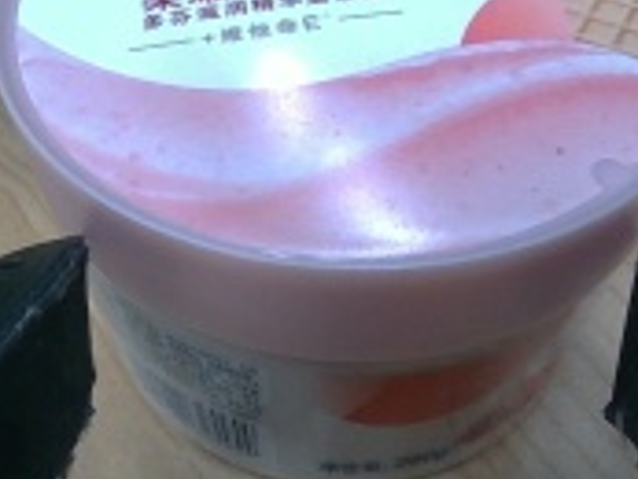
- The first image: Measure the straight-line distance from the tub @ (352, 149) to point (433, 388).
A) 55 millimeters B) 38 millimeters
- B) 38 millimeters
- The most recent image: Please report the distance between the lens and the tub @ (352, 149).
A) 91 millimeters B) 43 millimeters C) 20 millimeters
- A) 91 millimeters
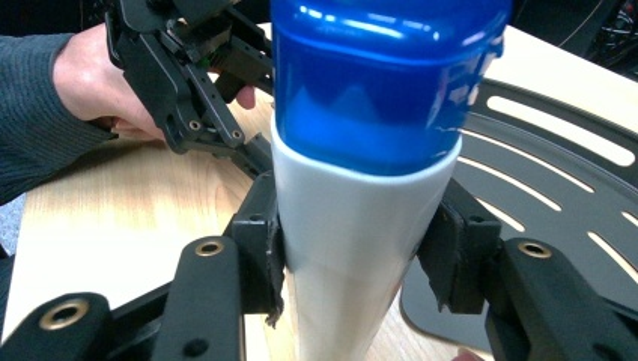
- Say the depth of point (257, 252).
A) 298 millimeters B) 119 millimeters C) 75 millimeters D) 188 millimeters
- C) 75 millimeters
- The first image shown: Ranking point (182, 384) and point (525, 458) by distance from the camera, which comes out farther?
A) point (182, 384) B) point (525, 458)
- B) point (525, 458)
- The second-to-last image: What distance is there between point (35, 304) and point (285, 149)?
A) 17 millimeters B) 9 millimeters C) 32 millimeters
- C) 32 millimeters
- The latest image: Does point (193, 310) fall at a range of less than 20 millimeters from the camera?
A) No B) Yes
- A) No
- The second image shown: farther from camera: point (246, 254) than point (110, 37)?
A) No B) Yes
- A) No
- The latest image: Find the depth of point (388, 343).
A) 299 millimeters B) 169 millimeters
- B) 169 millimeters
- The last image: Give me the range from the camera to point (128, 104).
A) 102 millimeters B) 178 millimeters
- B) 178 millimeters
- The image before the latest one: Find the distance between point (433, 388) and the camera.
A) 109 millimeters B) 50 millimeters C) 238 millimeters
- A) 109 millimeters
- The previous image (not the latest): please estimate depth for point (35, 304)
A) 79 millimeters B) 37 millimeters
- A) 79 millimeters
